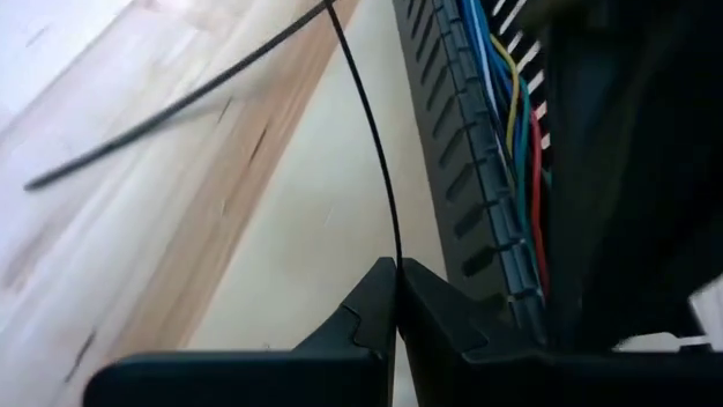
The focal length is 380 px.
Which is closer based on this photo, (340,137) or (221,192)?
(221,192)

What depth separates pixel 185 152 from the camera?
0.485 ft

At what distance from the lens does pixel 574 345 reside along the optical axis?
0.306 ft

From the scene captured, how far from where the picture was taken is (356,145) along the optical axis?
0.166 m

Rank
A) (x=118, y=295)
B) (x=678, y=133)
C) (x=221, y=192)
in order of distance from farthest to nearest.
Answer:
(x=221, y=192) → (x=118, y=295) → (x=678, y=133)

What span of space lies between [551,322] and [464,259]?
39 millimetres

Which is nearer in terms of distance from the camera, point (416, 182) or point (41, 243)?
point (41, 243)

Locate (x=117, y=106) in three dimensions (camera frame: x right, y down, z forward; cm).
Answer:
(-9.9, -3.9, 15.0)

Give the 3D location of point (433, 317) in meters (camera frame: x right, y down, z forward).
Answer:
(0.014, 0.021, 0.070)

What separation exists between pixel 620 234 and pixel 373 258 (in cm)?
8.5

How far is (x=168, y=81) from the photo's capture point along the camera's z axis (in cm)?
16.0

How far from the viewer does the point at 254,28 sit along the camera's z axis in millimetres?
183

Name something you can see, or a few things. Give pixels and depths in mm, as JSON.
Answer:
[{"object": "ziptie", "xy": [378, 147], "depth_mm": 165}]

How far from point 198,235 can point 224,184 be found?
22 mm

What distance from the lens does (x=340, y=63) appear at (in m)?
0.185

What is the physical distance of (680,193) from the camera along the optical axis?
2.99 inches

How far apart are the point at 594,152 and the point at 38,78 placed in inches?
7.69

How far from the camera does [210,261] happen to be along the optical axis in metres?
0.133
